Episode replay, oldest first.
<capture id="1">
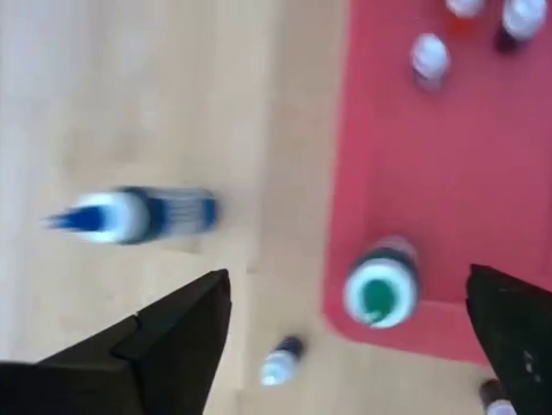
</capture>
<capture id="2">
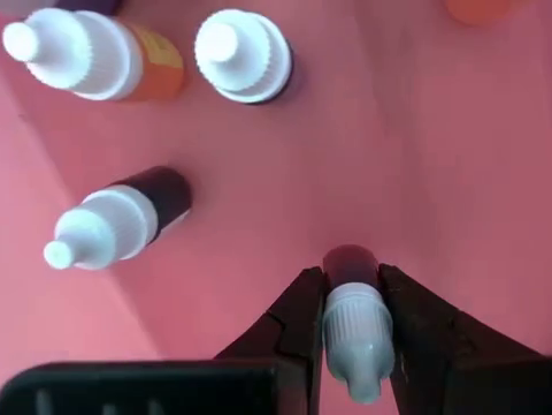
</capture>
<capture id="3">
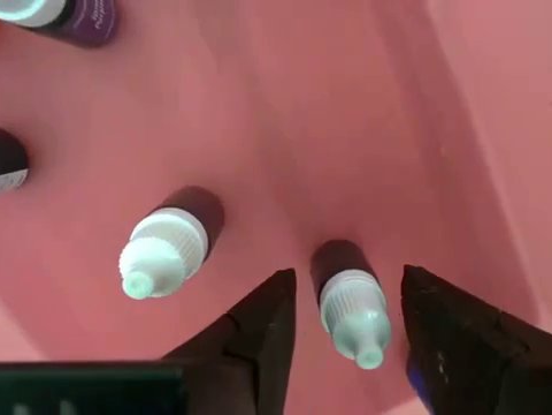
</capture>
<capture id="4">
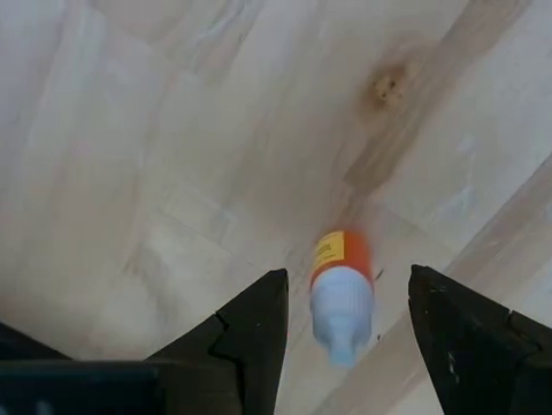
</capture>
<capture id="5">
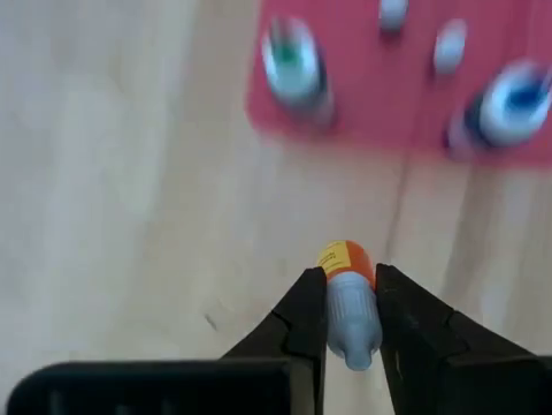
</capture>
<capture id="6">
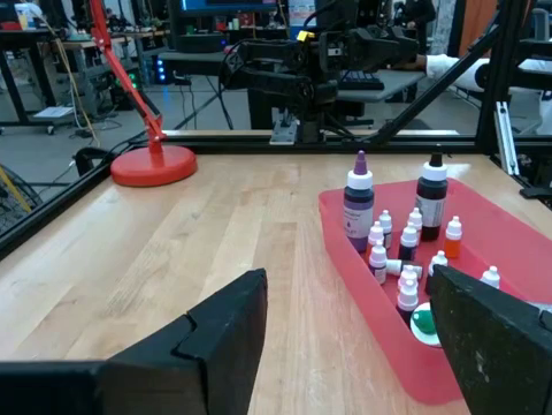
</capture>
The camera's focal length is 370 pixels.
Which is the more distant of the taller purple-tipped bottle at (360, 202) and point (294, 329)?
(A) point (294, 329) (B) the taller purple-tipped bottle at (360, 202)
B
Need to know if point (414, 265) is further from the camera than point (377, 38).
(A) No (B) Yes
A
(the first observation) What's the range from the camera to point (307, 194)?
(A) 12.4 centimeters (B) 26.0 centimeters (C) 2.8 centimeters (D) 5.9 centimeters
B
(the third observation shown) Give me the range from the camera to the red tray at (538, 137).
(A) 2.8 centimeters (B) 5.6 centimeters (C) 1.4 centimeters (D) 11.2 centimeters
D
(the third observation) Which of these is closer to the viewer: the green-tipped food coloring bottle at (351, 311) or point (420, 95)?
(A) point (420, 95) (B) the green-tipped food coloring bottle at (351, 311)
B
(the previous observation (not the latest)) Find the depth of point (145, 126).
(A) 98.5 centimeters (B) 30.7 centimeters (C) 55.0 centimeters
B
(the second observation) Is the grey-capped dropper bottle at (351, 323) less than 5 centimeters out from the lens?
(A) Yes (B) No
B
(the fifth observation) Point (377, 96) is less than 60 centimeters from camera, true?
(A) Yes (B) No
A
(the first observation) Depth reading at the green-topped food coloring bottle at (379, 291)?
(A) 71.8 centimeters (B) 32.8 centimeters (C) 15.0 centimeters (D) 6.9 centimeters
C
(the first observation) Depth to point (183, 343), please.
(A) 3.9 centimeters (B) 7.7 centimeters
B
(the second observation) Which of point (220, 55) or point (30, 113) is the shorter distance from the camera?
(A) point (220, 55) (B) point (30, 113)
A
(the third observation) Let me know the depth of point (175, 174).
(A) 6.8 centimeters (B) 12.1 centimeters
B
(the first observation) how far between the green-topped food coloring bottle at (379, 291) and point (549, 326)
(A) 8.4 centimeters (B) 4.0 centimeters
A
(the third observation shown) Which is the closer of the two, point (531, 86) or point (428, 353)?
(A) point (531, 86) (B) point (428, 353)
B
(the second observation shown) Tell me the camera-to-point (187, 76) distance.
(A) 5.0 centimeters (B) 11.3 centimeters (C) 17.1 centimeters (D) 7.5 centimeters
B
